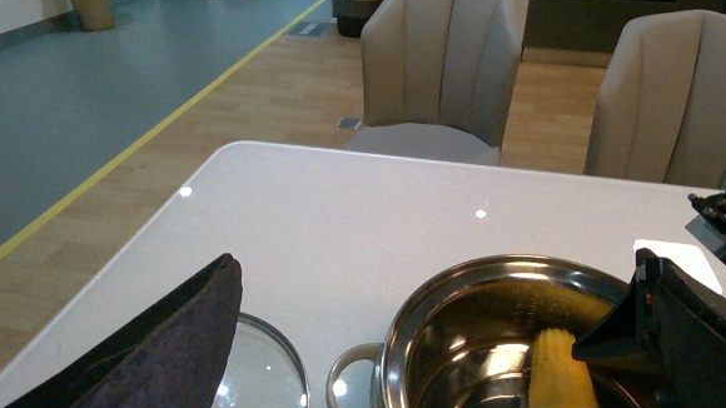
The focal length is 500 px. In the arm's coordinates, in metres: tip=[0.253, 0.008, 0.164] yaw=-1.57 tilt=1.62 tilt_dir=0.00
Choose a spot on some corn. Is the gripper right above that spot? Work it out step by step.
Corn: at (563, 403)
Spot straight below the gripper: below the image
Offset right in the image ≈ 0.118 m
Offset up in the image ≈ 0.161 m
Image right, in the arm's axes = (cos(yaw), sin(yaw)) = (cos(-1.57), sin(-1.57)) = (0.001, -1.000)
Image up, in the arm's axes = (-sin(yaw), cos(yaw)) = (1.000, 0.001)
Move = offset right · image right + offset up · image up = 0.118 · (0.001, -1.000) + 0.161 · (1.000, 0.001) = (0.161, -0.118) m
Goal = tip + move = (0.253, 0.008) + (0.161, -0.118) = (0.414, -0.110) m
Length of the move = √(0.161² + (-0.118)²) = 0.200 m
Lined up (within 0.02 m)? 0.200 ≥ 0.02, so no
